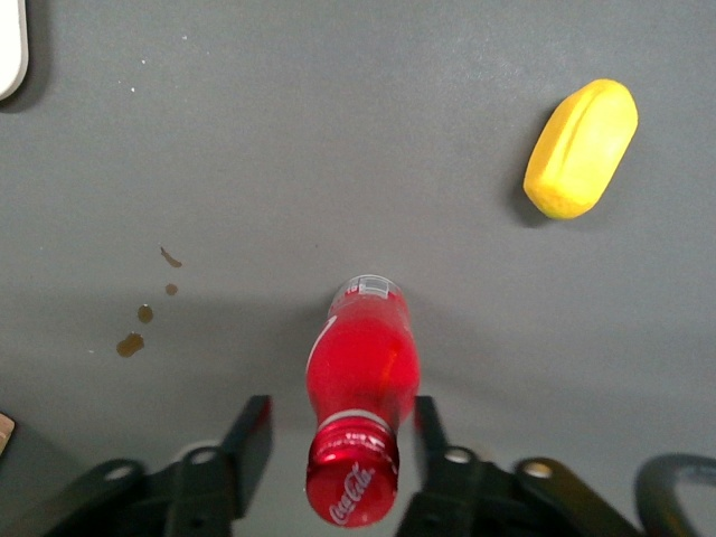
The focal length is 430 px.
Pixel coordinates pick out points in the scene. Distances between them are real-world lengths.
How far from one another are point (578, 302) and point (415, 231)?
0.13 metres

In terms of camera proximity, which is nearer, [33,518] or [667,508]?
[33,518]

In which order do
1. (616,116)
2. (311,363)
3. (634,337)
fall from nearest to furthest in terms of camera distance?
(311,363) < (616,116) < (634,337)

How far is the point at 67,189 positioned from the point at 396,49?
242mm

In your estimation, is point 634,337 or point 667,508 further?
point 667,508

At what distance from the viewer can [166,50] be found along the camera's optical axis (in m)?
0.28

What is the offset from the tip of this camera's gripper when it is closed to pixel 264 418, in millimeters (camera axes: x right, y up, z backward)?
(-29, -6, -16)

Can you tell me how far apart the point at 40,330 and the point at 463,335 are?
1.012 feet

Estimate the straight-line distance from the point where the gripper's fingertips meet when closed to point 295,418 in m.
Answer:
0.18

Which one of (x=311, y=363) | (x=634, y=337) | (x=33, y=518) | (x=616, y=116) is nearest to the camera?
(x=33, y=518)

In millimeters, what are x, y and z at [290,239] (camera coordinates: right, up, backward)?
(-50, 20, -297)

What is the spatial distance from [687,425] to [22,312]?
495 millimetres

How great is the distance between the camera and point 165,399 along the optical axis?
1.053 ft

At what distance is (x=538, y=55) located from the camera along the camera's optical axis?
10.75 inches

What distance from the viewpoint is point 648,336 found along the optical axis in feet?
1.00

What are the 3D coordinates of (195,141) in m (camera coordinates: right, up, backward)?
(-0.113, 0.085, -0.287)

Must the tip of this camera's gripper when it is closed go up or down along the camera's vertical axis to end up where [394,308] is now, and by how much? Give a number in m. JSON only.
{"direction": "up", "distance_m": 0.032}

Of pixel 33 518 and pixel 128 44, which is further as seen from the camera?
pixel 128 44

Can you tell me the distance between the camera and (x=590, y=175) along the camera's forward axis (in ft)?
0.79

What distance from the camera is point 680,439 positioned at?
0.32 metres

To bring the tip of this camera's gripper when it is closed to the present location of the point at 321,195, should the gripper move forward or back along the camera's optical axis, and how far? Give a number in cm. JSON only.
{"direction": "forward", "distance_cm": 13.6}

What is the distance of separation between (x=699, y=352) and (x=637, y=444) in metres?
0.08

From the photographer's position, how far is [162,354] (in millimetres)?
314

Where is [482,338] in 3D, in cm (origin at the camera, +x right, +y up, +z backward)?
(8.5, -5.0, -30.6)

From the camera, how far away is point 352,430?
0.13 m

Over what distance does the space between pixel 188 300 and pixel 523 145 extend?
0.25 m

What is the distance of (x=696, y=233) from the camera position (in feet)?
0.95
